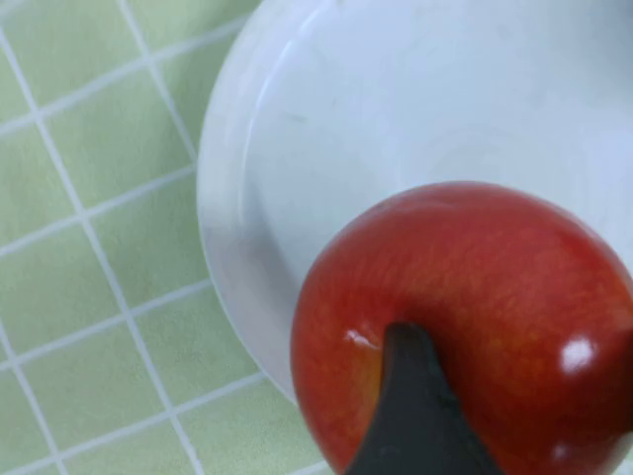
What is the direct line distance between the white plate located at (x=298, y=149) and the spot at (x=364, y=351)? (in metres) I'd say 0.105 metres.
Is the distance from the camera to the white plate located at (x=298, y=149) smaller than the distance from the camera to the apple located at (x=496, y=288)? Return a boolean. false
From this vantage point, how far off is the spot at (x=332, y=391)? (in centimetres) 12.8 centimetres or so.
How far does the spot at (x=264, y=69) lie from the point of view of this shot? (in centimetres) Close to 20.4 centimetres.
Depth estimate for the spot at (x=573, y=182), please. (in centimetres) Roughly 20.4 centimetres from the viewpoint.
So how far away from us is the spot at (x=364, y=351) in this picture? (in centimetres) That's 12.3 centimetres.
